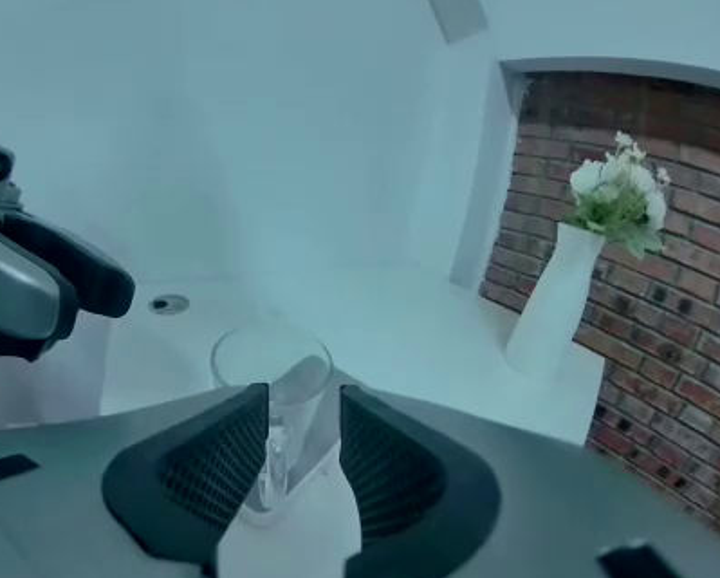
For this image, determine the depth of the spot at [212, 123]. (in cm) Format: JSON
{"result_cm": 37.6}
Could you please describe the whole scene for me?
Two dark, textured gripper jaws reach in from the bottom of the view toward a clear, glass-like container. Beyond them is a white surface against a pale wall, with a white vase of flowers on the right in front of a brick wall. Part of another dark mechanical device is visible at the left edge.
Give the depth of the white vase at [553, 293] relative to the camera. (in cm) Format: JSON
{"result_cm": 39.7}
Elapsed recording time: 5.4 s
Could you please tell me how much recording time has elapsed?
The elapsed recording time is 5.4 s.
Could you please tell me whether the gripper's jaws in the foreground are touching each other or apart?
The gripper's jaws are apart, with a gap between them.
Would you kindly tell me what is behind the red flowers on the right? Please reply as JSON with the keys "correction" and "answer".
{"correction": "The flowers are white, not red.", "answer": "A brick wall is behind them."}
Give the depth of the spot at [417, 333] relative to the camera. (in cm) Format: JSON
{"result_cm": 51.6}
